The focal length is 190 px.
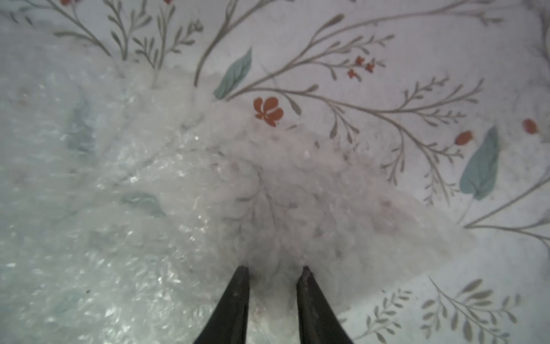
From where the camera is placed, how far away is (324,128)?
9.3 centimetres

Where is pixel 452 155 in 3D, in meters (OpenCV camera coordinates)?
(0.087, -0.006, 0.093)

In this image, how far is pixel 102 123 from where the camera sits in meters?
0.094

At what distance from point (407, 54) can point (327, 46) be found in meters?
0.038

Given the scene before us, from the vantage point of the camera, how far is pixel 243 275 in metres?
0.088

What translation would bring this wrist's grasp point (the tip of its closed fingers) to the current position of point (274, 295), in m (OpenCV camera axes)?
(0.000, 0.010, 0.004)

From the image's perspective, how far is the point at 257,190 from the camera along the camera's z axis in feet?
0.312

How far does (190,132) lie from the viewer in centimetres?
9.3

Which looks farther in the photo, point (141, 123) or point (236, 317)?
point (141, 123)

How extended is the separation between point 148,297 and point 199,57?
116 millimetres

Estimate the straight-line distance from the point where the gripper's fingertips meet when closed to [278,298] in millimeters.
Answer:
13

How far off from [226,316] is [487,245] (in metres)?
0.127

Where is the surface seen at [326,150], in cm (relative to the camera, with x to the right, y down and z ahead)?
(2.6, -0.8, 9.3)

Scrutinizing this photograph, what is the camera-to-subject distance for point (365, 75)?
3.56 inches

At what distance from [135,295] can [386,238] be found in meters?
0.132

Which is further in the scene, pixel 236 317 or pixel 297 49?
pixel 297 49

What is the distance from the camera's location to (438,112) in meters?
0.091

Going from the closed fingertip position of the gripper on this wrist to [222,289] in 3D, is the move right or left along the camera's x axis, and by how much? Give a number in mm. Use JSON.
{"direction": "left", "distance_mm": 27}

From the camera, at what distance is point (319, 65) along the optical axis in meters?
0.090

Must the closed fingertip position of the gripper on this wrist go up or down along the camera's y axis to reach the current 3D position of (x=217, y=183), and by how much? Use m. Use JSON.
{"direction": "up", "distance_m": 0.044}

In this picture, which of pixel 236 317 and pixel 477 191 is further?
pixel 477 191

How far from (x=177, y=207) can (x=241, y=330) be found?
59 mm

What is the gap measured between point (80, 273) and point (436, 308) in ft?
0.605

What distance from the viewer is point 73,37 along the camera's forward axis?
9.1 cm

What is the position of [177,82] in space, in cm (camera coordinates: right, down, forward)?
(-4.6, -3.8, 9.2)
